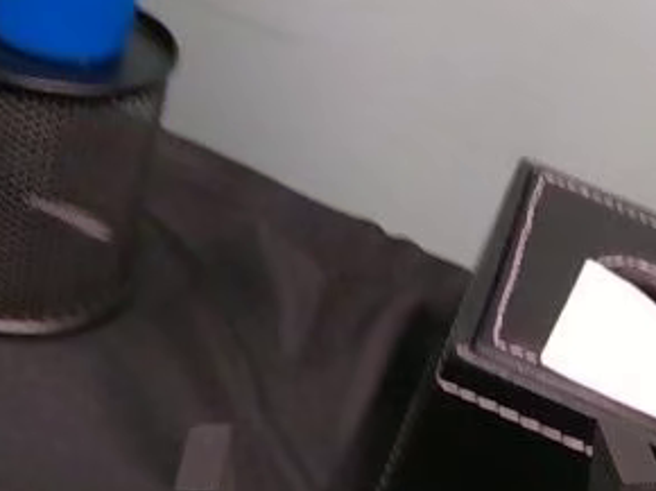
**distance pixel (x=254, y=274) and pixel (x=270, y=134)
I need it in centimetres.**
~43.2 cm

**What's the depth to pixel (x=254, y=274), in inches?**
~14.7 in

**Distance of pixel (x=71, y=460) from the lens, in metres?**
~0.276 m

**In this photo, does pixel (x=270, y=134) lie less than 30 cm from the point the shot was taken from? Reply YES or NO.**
NO

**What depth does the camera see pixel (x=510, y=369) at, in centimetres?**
~21.3 cm

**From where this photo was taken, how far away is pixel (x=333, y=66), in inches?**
~29.1 in

